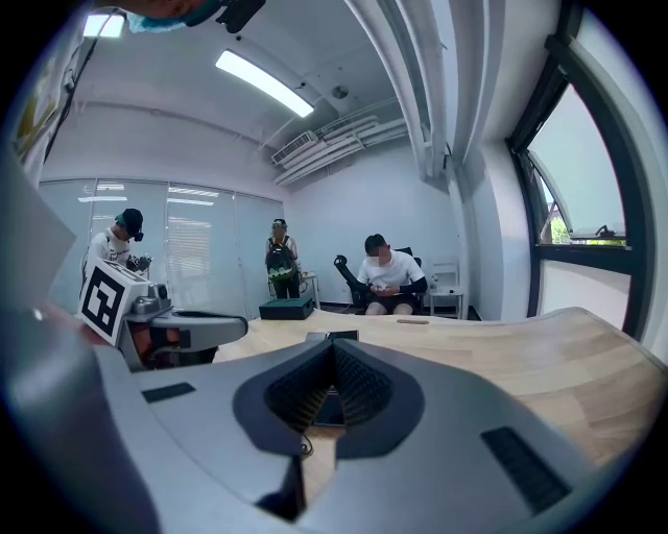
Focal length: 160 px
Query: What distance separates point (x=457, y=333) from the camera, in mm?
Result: 373
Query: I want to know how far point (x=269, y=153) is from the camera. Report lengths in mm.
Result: 2918
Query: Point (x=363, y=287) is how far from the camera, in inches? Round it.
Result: 57
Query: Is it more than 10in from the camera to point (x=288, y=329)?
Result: yes
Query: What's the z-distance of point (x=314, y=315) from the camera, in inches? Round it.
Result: 29
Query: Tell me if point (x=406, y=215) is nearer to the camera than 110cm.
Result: no
